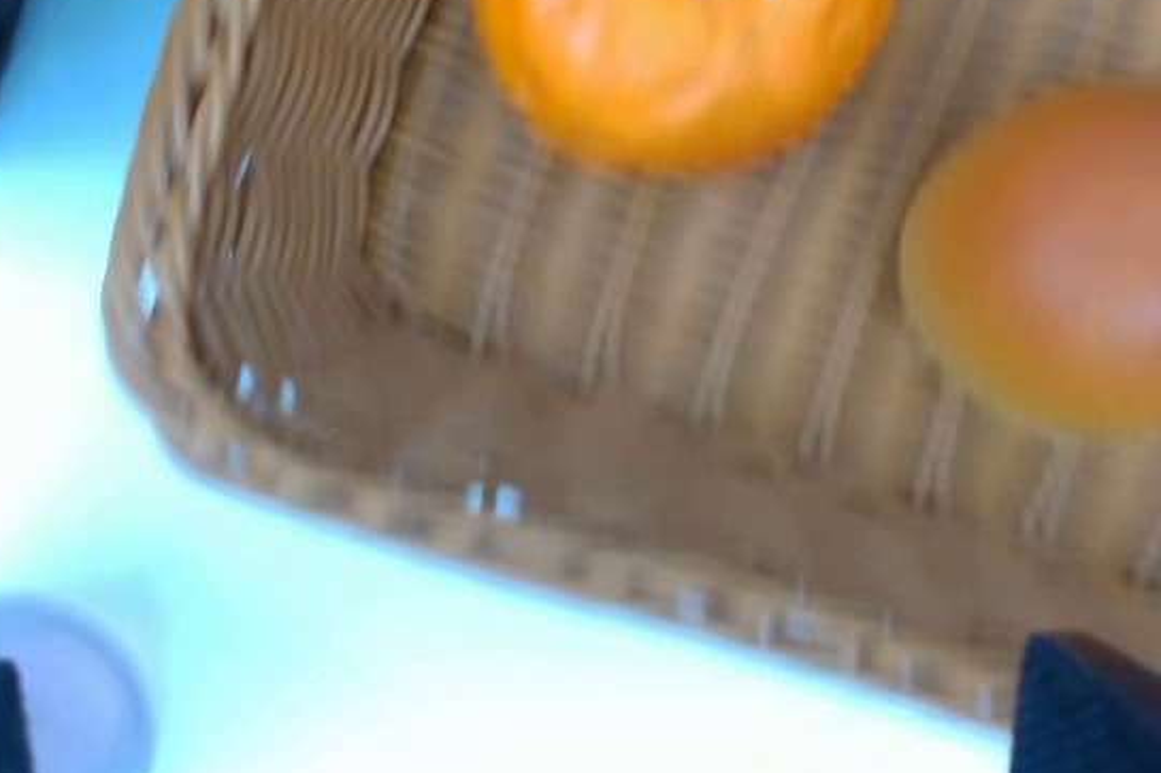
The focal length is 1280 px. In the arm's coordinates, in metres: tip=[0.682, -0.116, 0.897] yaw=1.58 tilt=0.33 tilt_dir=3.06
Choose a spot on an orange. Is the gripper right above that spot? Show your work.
Orange: at (680, 15)
Going straight down, the gripper lands at: (481, 522)
Error right in the image ≈ 0.038 m
Error up in the image ≈ 0.091 m
Image right, in the arm's axes = (cos(yaw), sin(yaw)) = (cos(1.58), sin(1.58)) = (-0.009, 1.000)
Image up, in the arm's axes = (-sin(yaw), cos(yaw)) = (-1.000, -0.009)
Move = error right × image right + error up × image up = 0.038 × (-0.009, 1.000) + 0.091 × (-1.000, -0.009) = (-0.091, 0.037) m
Target = tip + move = (0.682, -0.116) + (-0.091, 0.037) = (0.591, -0.079) m
Length of the move = √((-0.091)² + 0.037²) = 0.098 m
Lined up (within 0.02 m)? 0.098 ≥ 0.02, so no
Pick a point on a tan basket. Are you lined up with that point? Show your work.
Tan basket: at (646, 397)
Going straight down, the gripper lands at: (481, 522)
Error right in the image ≈ 0.039 m
Error up in the image ≈ 0.017 m
Image right, in the arm's axes = (cos(yaw), sin(yaw)) = (cos(1.58), sin(1.58)) = (-0.009, 1.000)
Image up, in the arm's axes = (-sin(yaw), cos(yaw)) = (-1.000, -0.009)
Move = error right × image right + error up × image up = 0.039 × (-0.009, 1.000) + 0.017 × (-1.000, -0.009) = (-0.017, 0.039) m
Target = tip + move = (0.682, -0.116) + (-0.017, 0.039) = (0.665, -0.077) m
Length of the move = √((-0.017)² + 0.039²) = 0.043 m
Lined up (within 0.02 m)? 0.043 ≥ 0.02, so no
